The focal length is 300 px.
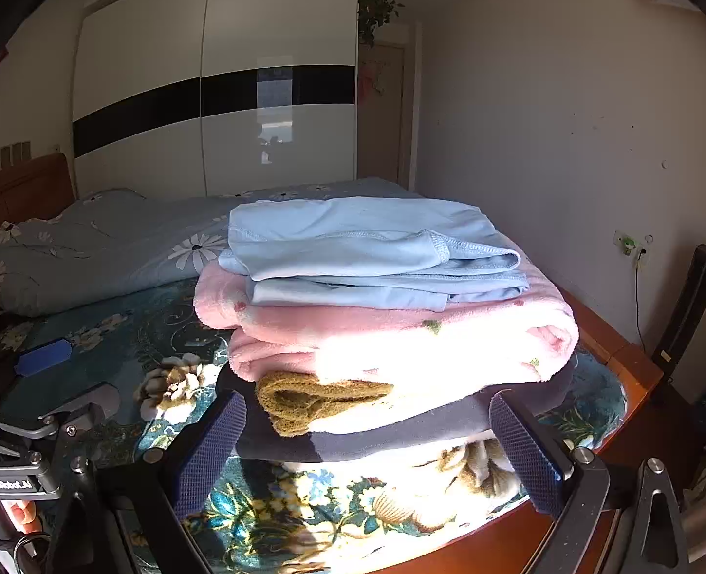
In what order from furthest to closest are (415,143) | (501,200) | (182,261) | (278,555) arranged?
1. (415,143)
2. (501,200)
3. (182,261)
4. (278,555)

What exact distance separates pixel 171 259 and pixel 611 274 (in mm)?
2040

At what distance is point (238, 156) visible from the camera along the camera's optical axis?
1.744m

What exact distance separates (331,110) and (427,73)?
1.821m

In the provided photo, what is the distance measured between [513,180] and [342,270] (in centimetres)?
228.2

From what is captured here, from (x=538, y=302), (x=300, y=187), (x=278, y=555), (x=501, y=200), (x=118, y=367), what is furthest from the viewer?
(x=501, y=200)

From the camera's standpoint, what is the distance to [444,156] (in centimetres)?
280.9

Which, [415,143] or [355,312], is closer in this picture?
[355,312]

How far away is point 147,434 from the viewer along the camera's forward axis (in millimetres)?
321

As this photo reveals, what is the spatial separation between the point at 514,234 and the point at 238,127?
6.985 ft

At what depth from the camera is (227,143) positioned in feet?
5.509

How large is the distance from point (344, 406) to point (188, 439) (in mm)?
173

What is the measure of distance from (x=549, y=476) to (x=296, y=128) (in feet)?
6.846

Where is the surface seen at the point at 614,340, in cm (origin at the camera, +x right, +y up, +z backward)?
(55.6, -10.2, -44.8)

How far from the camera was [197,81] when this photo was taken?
1.399 metres

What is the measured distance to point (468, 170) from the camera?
97.73 inches

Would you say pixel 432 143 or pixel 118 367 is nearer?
pixel 118 367

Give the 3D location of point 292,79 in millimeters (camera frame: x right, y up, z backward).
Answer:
(-410, 1372, -1592)

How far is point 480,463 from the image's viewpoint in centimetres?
29.4

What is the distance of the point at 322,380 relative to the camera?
0.221 m

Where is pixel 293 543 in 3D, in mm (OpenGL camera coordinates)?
(-67, -268, -224)

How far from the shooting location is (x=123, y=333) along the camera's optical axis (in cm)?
53.7

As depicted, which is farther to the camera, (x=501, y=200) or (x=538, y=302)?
(x=501, y=200)
